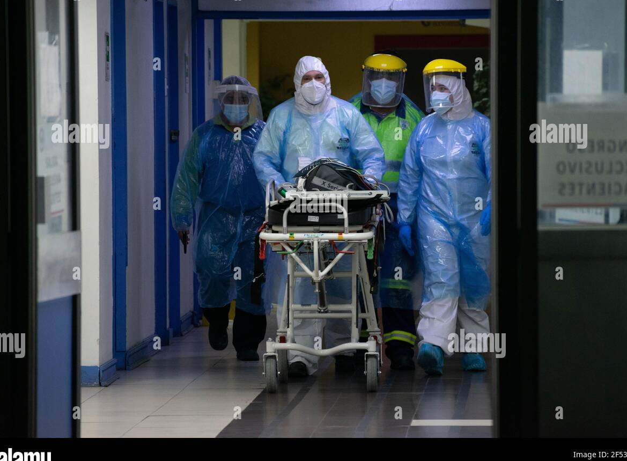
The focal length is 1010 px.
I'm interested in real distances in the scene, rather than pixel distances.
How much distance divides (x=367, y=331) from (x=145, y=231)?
1.41 meters

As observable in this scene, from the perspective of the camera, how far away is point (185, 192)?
566cm

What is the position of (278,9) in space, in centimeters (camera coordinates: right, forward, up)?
(-22, 651, 142)

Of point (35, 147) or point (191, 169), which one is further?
point (191, 169)

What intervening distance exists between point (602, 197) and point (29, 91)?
5.29 feet

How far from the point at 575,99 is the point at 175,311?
4146 mm

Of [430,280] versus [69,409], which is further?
[430,280]

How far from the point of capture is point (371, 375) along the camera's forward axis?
4746 mm

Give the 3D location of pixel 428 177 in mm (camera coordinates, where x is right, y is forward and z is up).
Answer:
(596, 5227, 272)

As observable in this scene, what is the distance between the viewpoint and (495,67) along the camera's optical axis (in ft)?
8.99

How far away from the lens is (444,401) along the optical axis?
460 centimetres

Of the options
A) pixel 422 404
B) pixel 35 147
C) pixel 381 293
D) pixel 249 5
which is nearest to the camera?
pixel 35 147

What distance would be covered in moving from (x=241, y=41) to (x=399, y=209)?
4.38 metres

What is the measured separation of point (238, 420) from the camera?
168 inches

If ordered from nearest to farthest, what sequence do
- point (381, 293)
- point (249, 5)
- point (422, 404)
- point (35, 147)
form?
point (35, 147), point (422, 404), point (381, 293), point (249, 5)

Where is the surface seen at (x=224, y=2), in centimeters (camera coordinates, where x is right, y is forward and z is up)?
(-58, 659, 148)

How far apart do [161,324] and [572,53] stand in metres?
3.86

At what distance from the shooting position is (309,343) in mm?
5220

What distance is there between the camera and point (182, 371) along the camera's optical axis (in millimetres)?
5415

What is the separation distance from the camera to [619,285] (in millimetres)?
2865

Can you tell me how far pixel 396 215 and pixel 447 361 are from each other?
89 centimetres

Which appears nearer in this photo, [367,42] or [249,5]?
[249,5]

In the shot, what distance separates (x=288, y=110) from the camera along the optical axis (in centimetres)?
529
